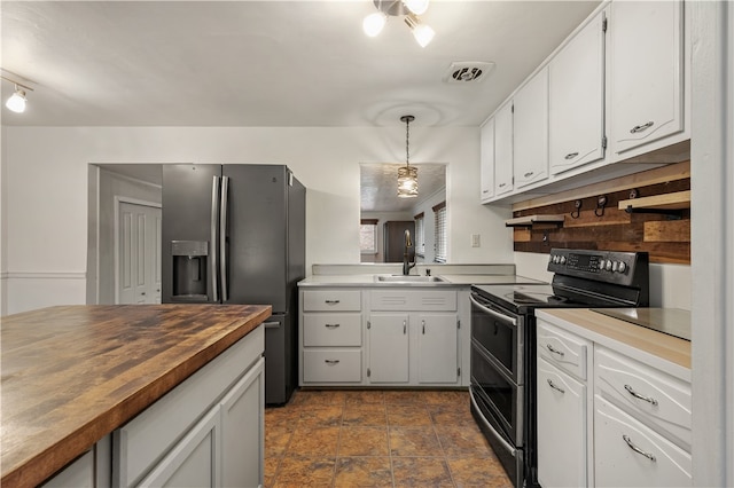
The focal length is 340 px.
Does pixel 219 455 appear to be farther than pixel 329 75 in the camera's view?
No

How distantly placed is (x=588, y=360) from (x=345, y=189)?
2.51 meters

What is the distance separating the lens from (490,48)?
198 cm

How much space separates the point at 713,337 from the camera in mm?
387

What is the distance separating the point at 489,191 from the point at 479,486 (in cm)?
219

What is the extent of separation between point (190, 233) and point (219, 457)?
5.95 ft

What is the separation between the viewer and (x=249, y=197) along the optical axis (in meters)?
2.49

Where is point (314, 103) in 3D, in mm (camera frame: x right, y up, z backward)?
(-424, 1142, -2740)

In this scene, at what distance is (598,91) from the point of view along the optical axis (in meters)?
1.58

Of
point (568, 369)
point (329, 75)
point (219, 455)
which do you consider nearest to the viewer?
point (219, 455)

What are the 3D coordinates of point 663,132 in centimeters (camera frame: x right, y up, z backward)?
(109, 41, -124)

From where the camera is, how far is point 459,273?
3316 mm

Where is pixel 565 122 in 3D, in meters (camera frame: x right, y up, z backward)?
(1.08, 0.66, -1.83)

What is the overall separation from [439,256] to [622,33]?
16.6 feet

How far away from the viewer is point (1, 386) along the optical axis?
0.66m

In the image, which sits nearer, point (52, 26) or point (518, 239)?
point (52, 26)

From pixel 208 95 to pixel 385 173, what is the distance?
271 cm

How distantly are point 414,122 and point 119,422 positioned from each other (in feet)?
9.98

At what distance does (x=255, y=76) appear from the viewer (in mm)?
2301

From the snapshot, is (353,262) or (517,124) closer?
(517,124)

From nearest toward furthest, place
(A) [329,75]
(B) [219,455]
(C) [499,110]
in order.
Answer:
(B) [219,455]
(A) [329,75]
(C) [499,110]

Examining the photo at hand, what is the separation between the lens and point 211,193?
2.46 metres

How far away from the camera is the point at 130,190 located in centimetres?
391
